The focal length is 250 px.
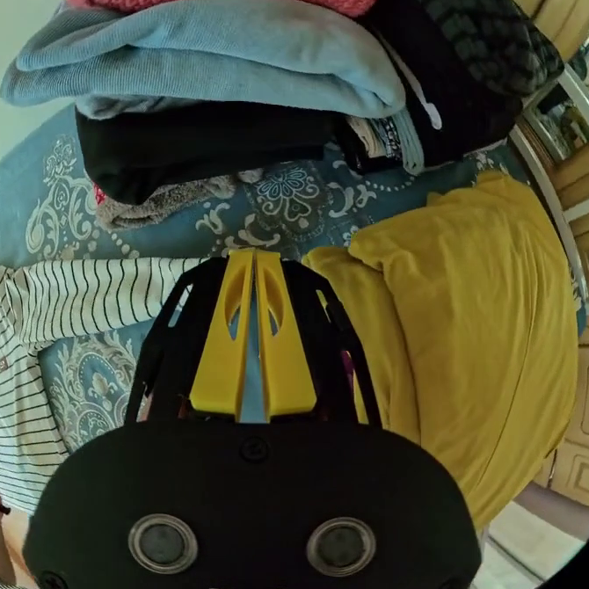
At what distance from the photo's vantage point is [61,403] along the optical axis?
1.041 feet

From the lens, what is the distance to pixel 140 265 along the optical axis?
1.119 ft

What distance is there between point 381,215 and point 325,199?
97 mm

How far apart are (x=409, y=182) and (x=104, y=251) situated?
0.566m

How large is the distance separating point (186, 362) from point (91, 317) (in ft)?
1.302

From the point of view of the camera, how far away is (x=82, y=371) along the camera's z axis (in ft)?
1.061

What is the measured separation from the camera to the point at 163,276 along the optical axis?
341mm

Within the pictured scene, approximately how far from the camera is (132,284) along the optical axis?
333 millimetres

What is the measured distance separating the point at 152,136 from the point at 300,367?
0.242 metres

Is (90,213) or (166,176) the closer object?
(166,176)

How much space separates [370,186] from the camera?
388 millimetres

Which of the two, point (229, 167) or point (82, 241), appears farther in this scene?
point (82, 241)

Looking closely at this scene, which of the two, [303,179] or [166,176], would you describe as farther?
[303,179]

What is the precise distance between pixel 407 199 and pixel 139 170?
1.357 ft

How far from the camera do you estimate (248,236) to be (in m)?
0.370

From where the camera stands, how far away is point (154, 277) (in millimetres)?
340

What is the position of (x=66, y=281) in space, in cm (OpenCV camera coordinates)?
(-41.5, -0.8, 32.7)

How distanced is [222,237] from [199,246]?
41mm

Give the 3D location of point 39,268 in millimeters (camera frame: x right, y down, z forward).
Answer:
(-513, -32, 325)

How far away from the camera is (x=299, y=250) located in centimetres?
36.9

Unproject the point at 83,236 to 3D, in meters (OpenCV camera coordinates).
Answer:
(-0.395, -0.098, 0.345)
